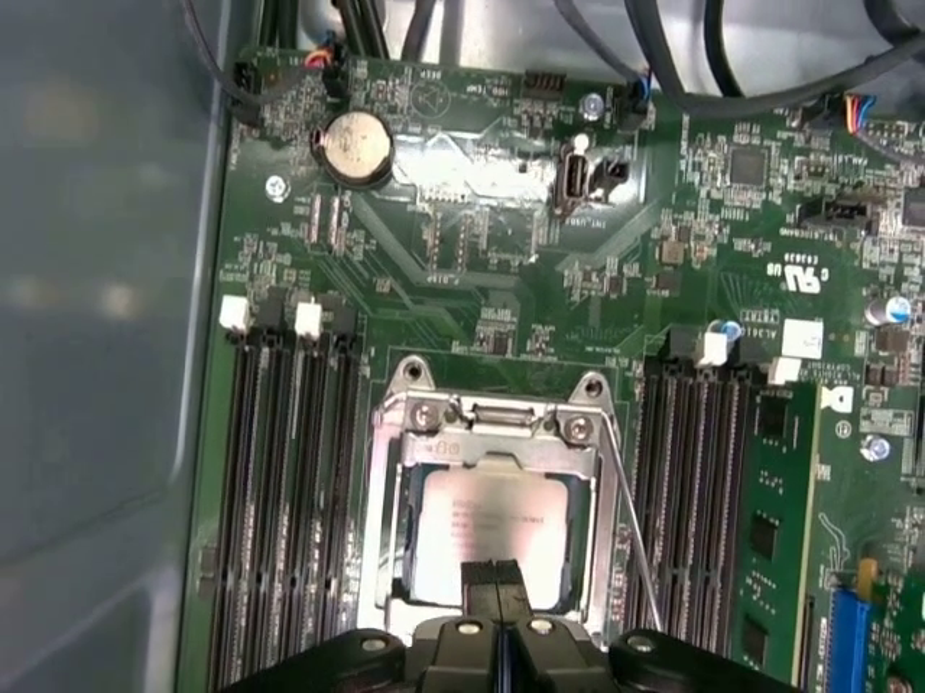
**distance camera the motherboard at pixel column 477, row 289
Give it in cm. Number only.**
17.7

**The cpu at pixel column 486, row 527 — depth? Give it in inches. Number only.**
6.6

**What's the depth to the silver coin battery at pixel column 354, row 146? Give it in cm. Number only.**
17.0

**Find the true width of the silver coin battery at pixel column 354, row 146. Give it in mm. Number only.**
24

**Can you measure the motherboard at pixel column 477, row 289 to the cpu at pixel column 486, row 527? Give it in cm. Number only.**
7.1

